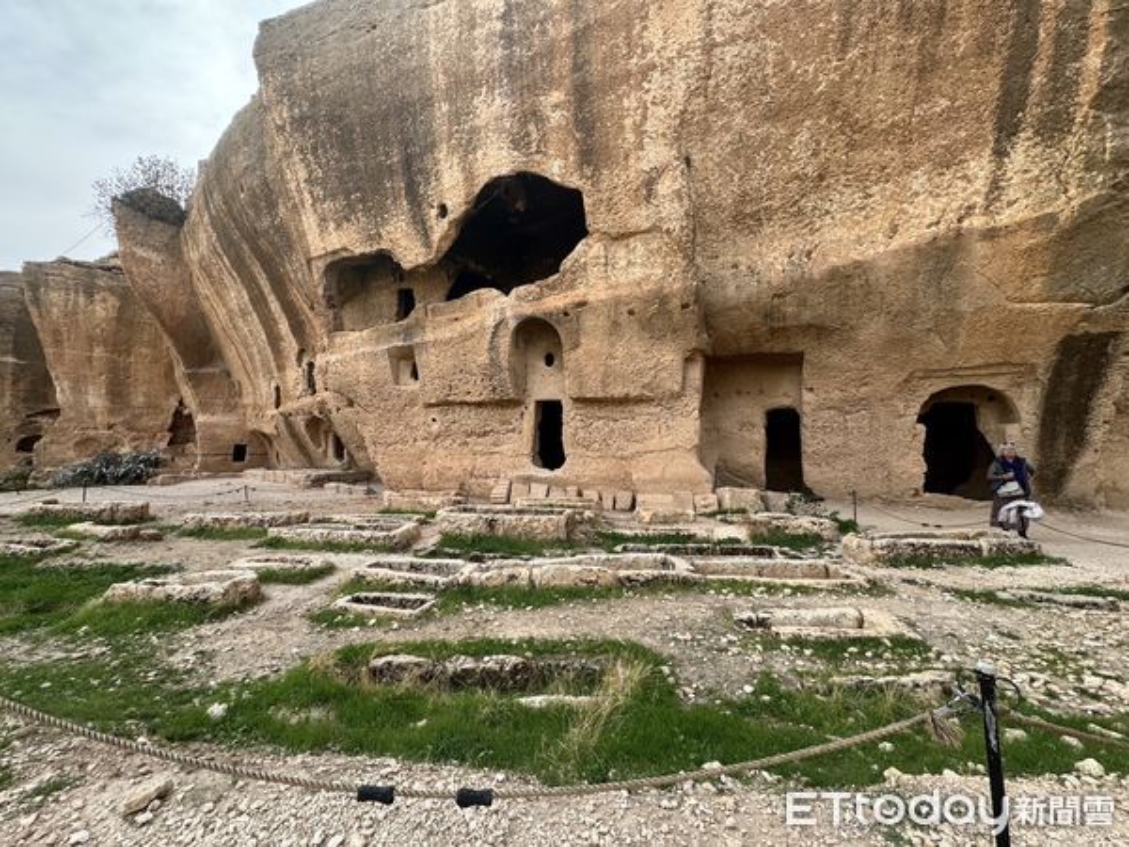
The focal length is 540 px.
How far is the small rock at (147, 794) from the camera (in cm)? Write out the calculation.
Edge pixels: (121, 811), (174, 782)
Real span ≈ 31.5 cm
Span in the image = √((174 - 121)² + (811 - 782)²) = 60 px
Distance = focal length · real span / span in the image = 540 · 31.5 / 60 = 283.5 cm
